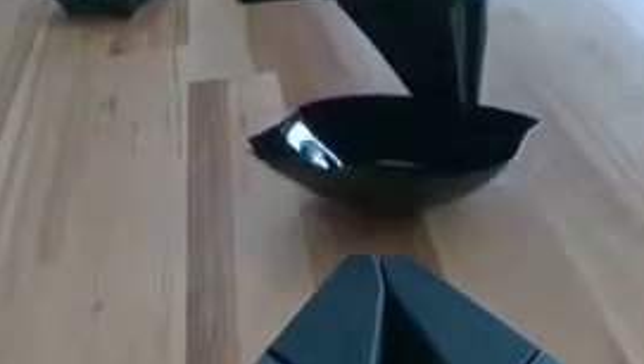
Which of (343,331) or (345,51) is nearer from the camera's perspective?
(343,331)

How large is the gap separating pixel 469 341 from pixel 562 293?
0.19 metres

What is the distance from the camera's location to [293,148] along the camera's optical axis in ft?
0.91

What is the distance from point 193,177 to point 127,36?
0.14 m

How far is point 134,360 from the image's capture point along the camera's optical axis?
0.25 meters

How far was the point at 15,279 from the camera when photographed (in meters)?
0.28

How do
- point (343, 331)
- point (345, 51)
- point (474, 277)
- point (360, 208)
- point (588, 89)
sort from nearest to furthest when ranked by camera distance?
point (343, 331), point (474, 277), point (360, 208), point (588, 89), point (345, 51)

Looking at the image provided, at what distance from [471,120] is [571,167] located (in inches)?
1.79

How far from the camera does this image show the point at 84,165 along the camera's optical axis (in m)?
0.33

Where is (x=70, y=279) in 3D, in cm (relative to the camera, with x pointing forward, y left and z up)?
(27.7, 9.1, -3.5)

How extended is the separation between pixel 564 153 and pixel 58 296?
0.20m

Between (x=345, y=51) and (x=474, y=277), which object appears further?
(x=345, y=51)

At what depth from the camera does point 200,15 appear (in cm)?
43.6

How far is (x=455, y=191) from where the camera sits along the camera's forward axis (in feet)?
0.91

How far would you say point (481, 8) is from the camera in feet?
0.98

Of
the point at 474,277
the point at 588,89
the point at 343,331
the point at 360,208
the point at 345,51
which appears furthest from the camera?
the point at 345,51

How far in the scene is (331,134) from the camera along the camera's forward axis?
29.0 centimetres

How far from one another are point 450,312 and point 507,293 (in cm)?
17.8

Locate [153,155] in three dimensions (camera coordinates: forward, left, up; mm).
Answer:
(332, 73, 12)

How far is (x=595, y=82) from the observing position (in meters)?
0.35

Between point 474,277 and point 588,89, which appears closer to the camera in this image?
point 474,277

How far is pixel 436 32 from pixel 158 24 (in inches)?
8.21

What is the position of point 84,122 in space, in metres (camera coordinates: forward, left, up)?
(0.357, 0.111, 0.028)
